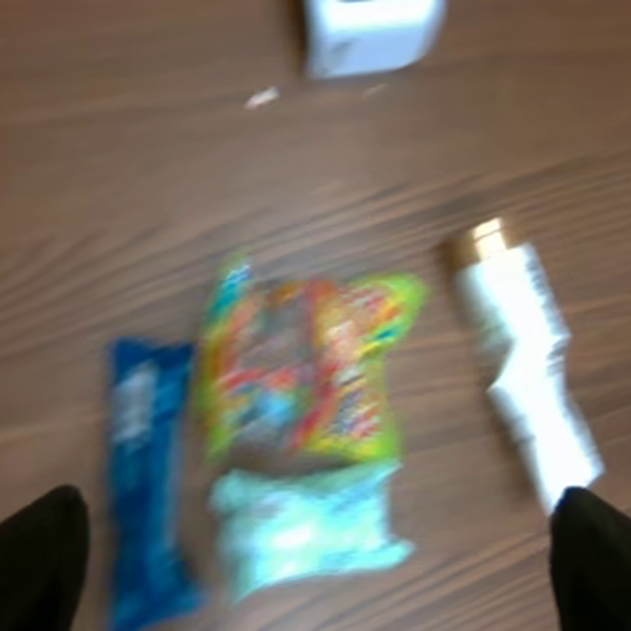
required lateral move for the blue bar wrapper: Left.
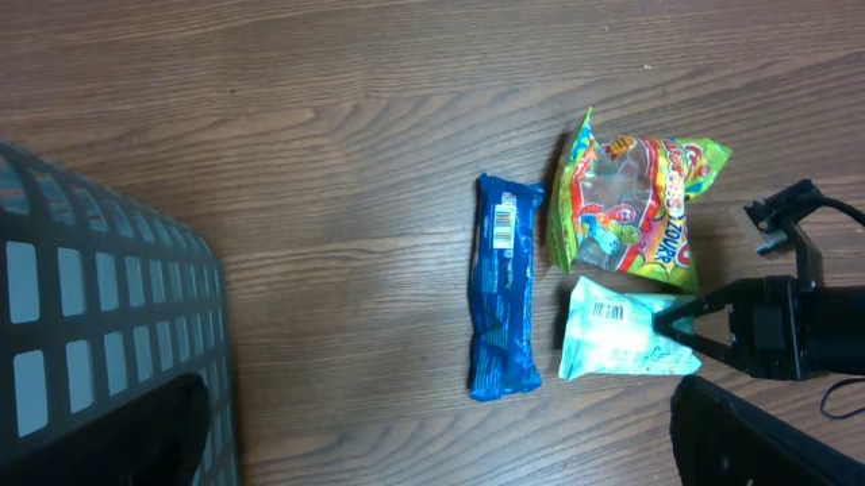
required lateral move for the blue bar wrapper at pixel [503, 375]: Right.
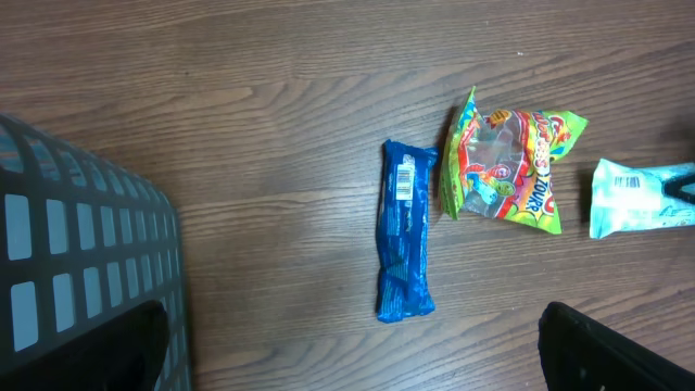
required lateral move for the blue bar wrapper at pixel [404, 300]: Right.
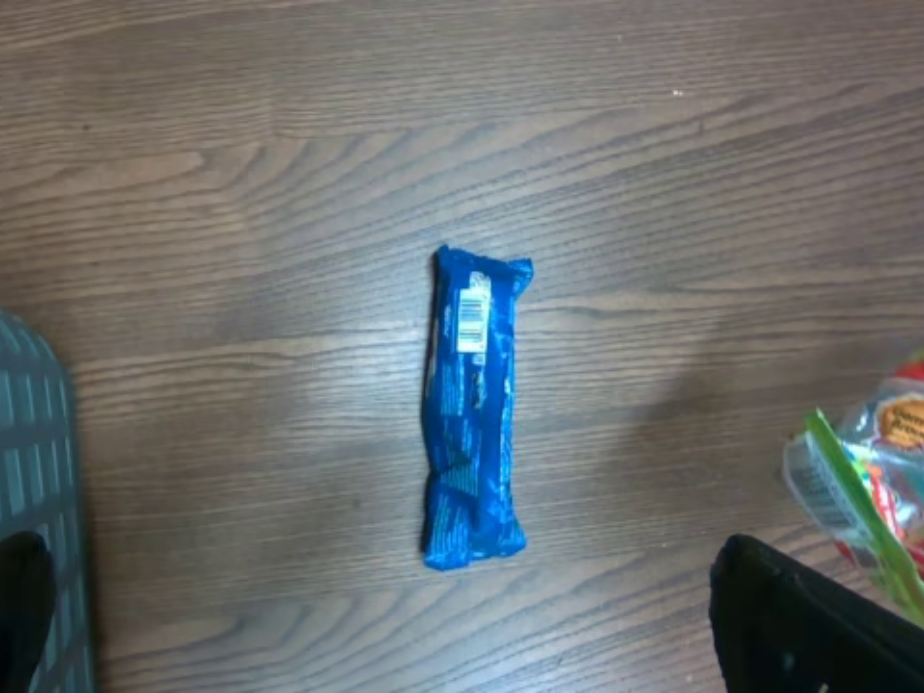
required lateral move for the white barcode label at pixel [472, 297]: Right.
